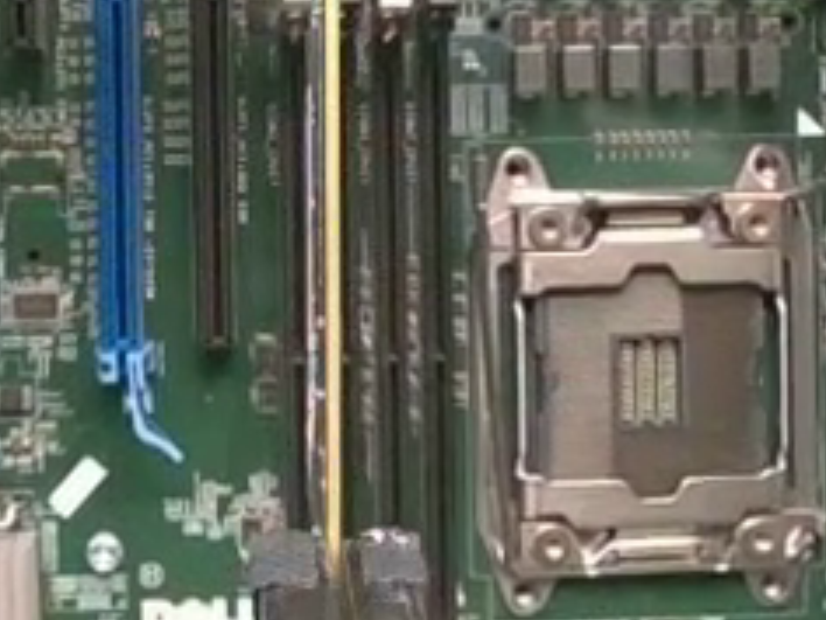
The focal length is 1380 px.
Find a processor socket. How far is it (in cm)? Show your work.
Pixel: (642, 320)
Edges: (639, 193), (653, 571)
Span in the image = √((653 − 639)² + (571 − 193)²) = 378 px
Real span ≈ 8.4 cm
Depth = focal length × real span / span in the image = 1380 × 8.4 / 378 = 30.7 cm
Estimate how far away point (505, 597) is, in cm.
30.8
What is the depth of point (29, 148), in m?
0.307
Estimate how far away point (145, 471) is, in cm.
30.6
